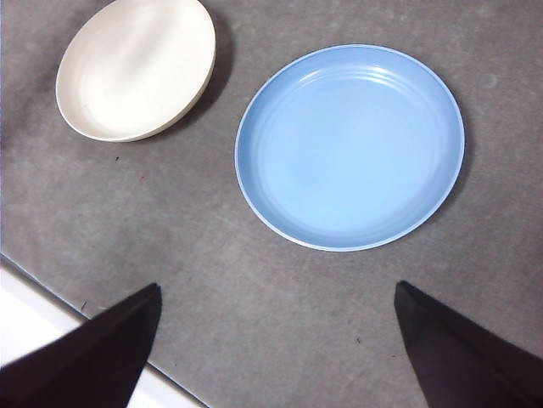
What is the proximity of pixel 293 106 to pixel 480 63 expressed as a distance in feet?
0.579

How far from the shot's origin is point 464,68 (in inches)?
14.08

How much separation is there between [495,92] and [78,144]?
0.441m

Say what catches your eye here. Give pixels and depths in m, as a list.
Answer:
- white plate (135, 68): 0.447 m
- blue plate (349, 144): 0.359 m

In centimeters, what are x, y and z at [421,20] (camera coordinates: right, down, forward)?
(14.3, -18.2, 38.4)

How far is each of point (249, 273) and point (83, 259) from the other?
0.592ft

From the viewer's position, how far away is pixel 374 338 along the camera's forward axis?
0.308 m

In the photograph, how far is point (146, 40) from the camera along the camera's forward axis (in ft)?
1.496

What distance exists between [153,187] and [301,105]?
0.175 m

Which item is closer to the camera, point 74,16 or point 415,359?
point 415,359

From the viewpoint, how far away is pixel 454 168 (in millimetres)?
312

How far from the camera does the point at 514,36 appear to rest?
35.5 centimetres

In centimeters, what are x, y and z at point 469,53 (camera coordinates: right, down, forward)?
(18.0, -14.0, 36.1)

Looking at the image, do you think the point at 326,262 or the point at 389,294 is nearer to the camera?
the point at 389,294

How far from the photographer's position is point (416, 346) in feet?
0.350

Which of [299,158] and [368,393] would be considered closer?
[368,393]

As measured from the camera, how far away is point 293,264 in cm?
34.3

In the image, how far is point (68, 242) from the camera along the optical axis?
40.7 centimetres
